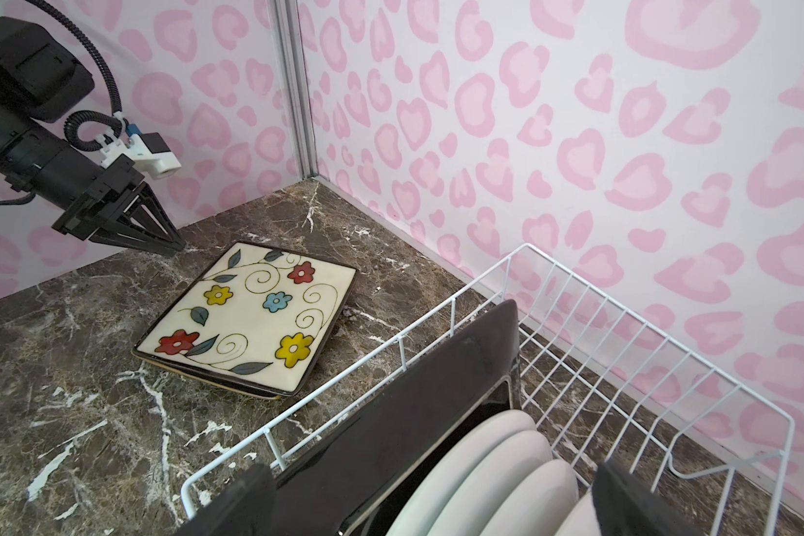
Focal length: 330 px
Compute the lateral displacement of the dark-backed square plate at (423, 406) from the center of the fingertips. Reply in plain English.
Measured sideways from the fingers, the position of the dark-backed square plate at (423, 406) is 0.6 cm to the left.
After a 16 cm push forward along its pointing axis, is the end effector still shy of the dark-backed square plate at (423, 406)? (Y/N)
N
